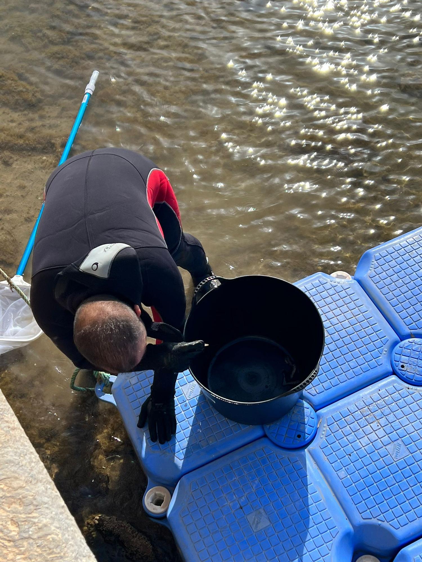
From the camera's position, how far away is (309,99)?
13.5 ft

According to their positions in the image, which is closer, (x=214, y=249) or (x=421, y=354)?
(x=421, y=354)

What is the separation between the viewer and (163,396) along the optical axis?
6.93 ft

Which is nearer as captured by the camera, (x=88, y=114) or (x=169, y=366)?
(x=169, y=366)

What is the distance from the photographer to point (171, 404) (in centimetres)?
213

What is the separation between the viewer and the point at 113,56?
14.8ft

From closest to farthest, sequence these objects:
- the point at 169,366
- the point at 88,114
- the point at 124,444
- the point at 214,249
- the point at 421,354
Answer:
the point at 169,366
the point at 421,354
the point at 124,444
the point at 214,249
the point at 88,114

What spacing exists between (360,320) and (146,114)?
9.32 ft

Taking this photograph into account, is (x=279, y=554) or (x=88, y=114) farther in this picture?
(x=88, y=114)

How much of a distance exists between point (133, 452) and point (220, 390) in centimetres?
77

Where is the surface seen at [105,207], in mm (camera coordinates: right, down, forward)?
(-425, -294, 1816)

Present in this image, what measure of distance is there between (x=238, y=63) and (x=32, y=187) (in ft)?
7.46

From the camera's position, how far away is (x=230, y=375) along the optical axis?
2371 mm

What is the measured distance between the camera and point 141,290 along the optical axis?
1.74 m

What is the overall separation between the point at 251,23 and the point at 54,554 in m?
4.79

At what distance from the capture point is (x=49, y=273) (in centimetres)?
172

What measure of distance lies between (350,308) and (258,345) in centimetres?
53

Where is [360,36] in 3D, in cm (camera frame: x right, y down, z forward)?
(147, -241, 445)

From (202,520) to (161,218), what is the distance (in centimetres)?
147

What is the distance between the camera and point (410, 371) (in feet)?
7.25

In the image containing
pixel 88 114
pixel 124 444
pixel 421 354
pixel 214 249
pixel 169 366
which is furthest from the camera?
pixel 88 114

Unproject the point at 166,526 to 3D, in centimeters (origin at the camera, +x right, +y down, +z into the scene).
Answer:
(-22, 122, 224)

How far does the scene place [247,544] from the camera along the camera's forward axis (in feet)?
6.15
